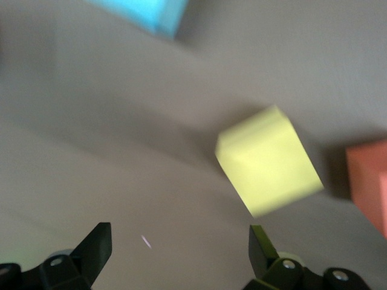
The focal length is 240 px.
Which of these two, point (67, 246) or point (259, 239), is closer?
point (259, 239)

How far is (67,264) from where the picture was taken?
0.102 m

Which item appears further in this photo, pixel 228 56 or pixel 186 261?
pixel 186 261

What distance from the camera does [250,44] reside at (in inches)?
8.35

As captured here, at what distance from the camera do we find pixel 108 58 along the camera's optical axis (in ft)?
0.776

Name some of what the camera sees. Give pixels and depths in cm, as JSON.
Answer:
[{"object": "yellow block", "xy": [270, 160], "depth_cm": 18.4}]

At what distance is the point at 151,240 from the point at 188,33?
25.2 cm

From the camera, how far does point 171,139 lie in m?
0.256

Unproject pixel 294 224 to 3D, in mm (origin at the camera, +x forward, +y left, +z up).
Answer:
(267, -114, -88)

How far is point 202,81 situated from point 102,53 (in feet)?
0.346

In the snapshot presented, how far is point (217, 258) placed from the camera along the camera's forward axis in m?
0.302

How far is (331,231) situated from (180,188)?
0.178 metres

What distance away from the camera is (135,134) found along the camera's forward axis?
0.260 metres

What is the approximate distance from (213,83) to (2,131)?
0.877 feet

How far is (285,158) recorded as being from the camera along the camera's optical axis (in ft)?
0.595

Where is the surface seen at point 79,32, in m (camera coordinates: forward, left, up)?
(0.232, 0.115, 0.115)

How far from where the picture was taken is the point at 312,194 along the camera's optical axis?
0.825 feet

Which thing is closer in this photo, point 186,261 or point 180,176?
point 180,176
